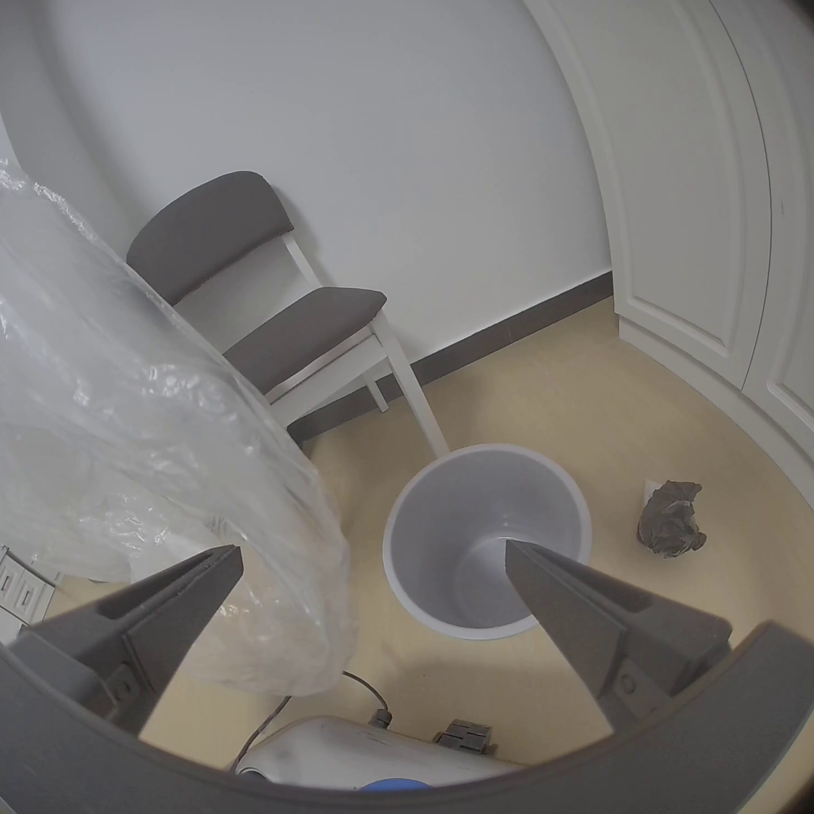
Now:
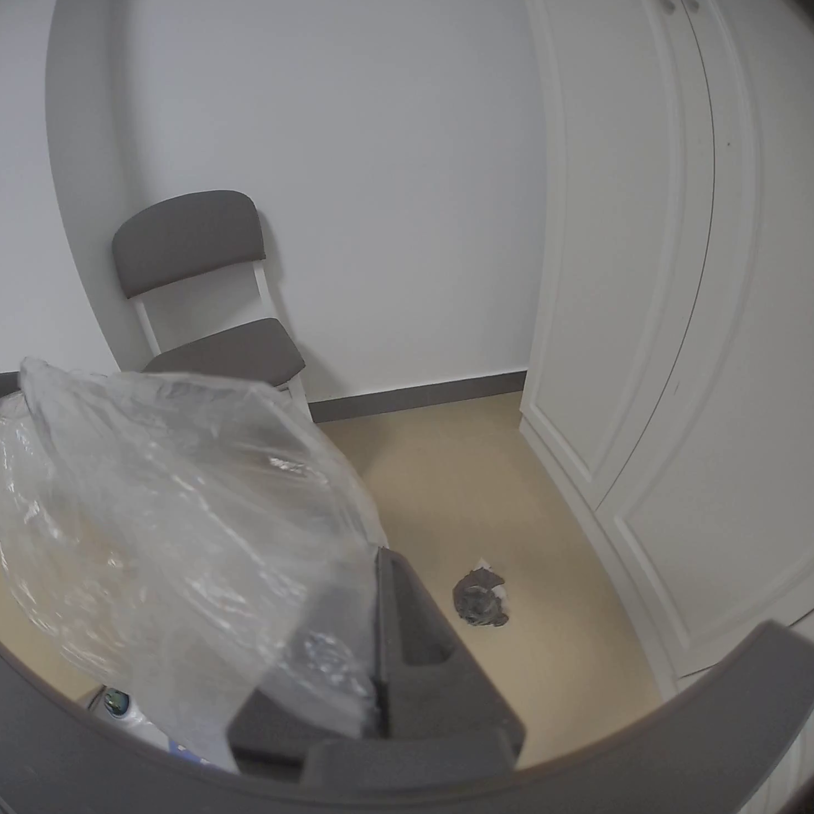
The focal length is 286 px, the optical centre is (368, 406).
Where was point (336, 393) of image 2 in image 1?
[416, 355]
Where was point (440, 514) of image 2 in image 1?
[578, 447]
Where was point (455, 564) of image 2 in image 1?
[622, 501]
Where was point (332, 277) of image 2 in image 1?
[371, 228]
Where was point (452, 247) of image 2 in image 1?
[484, 159]
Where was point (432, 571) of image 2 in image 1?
[601, 517]
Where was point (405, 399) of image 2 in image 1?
[486, 342]
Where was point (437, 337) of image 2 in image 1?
[501, 262]
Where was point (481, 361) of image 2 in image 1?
[553, 277]
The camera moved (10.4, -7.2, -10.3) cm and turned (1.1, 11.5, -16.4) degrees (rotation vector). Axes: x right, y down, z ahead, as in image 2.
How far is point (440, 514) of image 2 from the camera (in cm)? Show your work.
In image 1: (578, 447)
Lens distortion: too large to triangulate
Estimated depth ≈ 69.0 cm
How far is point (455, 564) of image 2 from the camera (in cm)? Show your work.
In image 1: (622, 501)
Lens distortion: too large to triangulate
Estimated depth ≈ 57.7 cm
